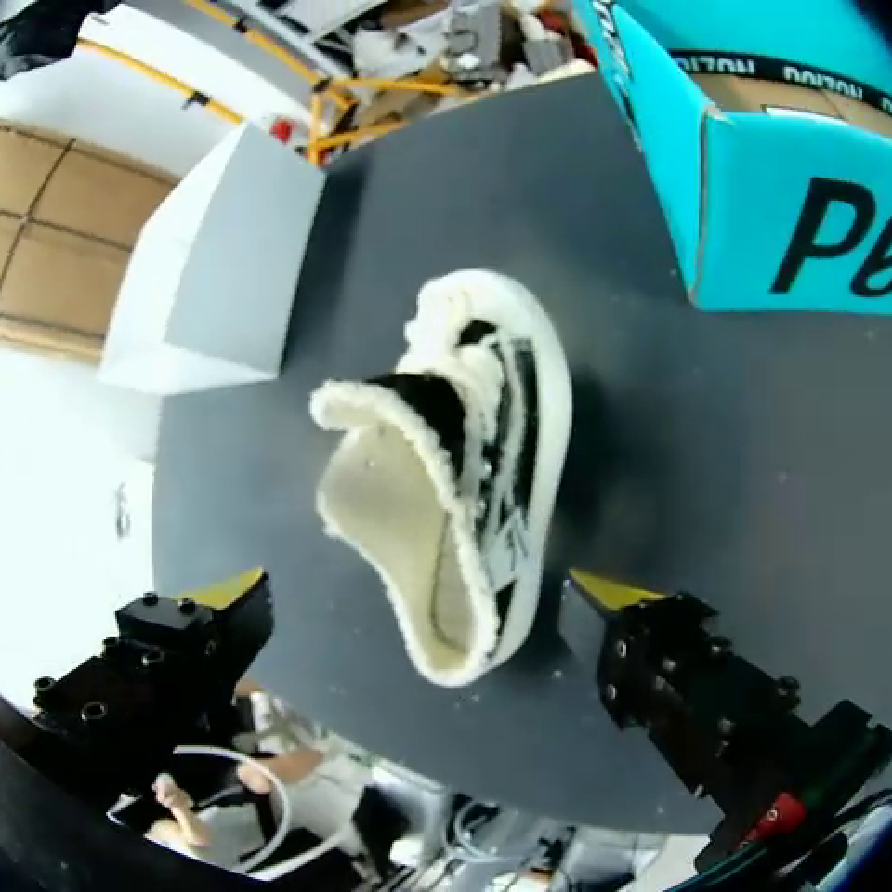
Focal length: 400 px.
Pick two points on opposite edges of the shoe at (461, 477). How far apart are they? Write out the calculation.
Actual size ≈ 13.6 cm
Opposite edges: (316, 489), (561, 470)
Size in the image = √((561 − 316)² + (489 − 470)²) = 246 px
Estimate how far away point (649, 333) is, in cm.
21.1
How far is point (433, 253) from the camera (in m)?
0.313
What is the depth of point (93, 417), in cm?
106.6
